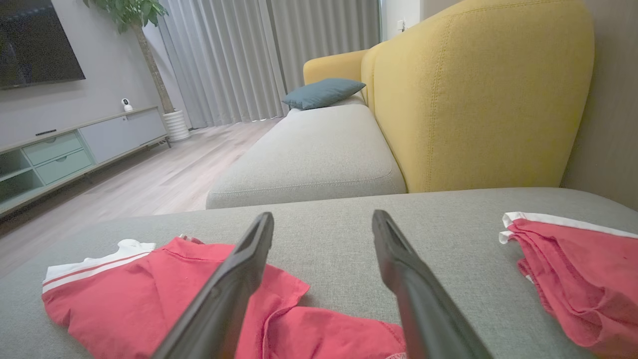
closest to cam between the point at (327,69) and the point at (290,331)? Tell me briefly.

Looks like the point at (290,331).

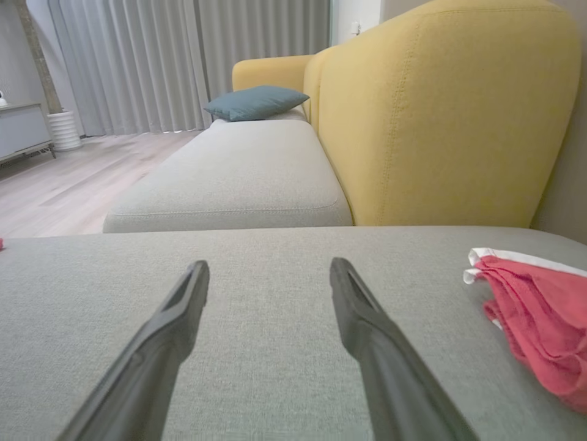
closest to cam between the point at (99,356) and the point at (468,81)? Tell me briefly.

Looks like the point at (99,356).

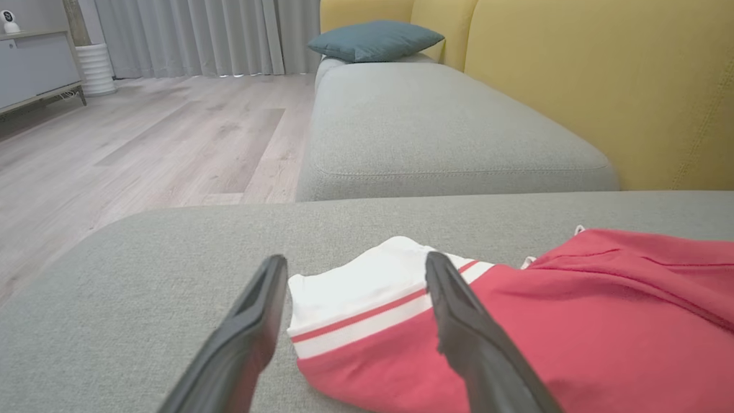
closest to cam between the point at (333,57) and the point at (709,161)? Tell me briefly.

Looks like the point at (709,161).

